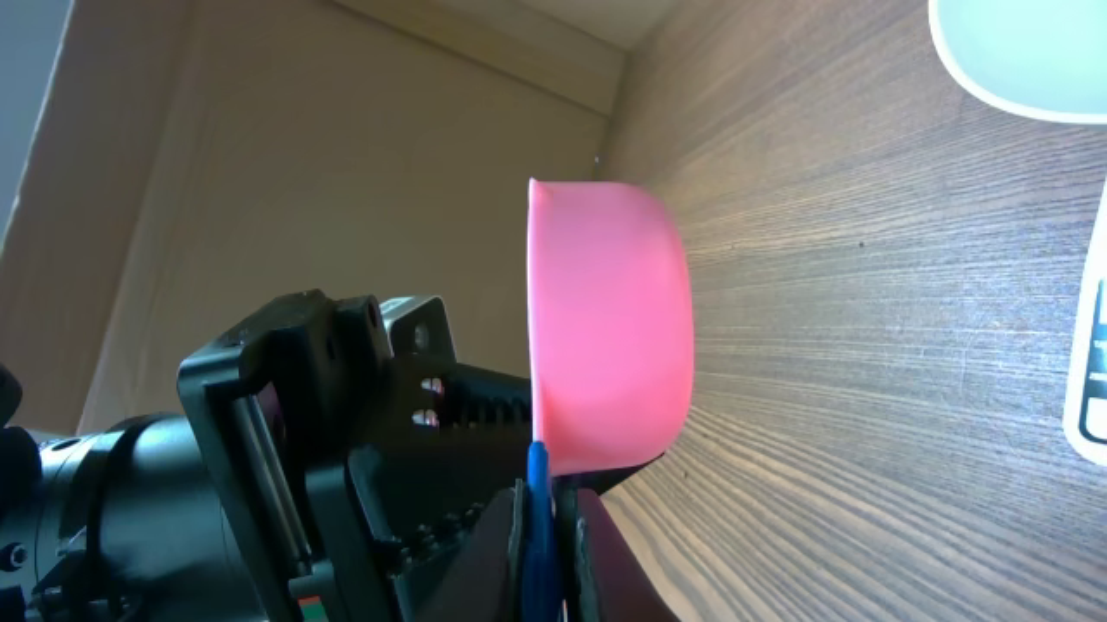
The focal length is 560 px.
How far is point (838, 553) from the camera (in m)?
0.275
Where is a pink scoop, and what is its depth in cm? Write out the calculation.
Pixel: (609, 296)
Edge pixels: (610, 184), (610, 467)
Span in the image = 467 − 184 = 283 px
Physical span ≈ 5.8 cm
Depth = focal length × physical span ÷ span in the image = 560 × 5.8 ÷ 283 = 11.5 cm
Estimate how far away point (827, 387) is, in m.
0.310
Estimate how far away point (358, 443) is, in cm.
12.1
